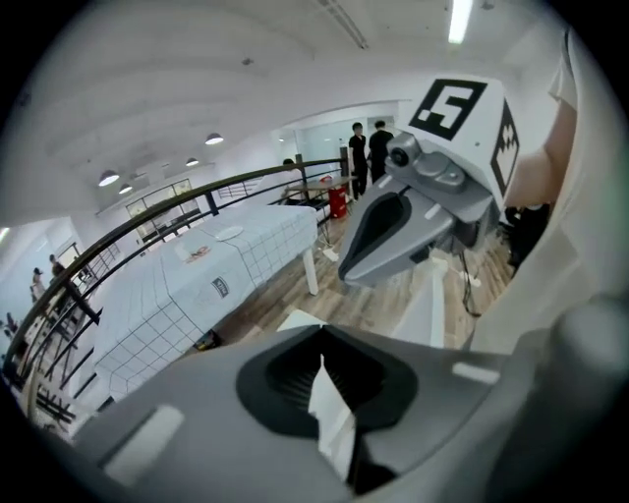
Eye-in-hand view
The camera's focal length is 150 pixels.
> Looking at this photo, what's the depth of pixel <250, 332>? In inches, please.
Pixel <250, 332> has a depth from the camera of 38.7 inches.
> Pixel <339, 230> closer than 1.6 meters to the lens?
No
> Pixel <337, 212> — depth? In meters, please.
From the viewpoint of this photo, pixel <337, 212> is 2.508 meters away.
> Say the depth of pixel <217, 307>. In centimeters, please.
From the viewpoint of this photo, pixel <217, 307> is 48.9 centimeters away.
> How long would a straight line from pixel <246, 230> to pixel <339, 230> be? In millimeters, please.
The 3D distance between pixel <246, 230> and pixel <339, 230> comes to 1605 millimeters.
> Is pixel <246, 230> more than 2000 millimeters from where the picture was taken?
No
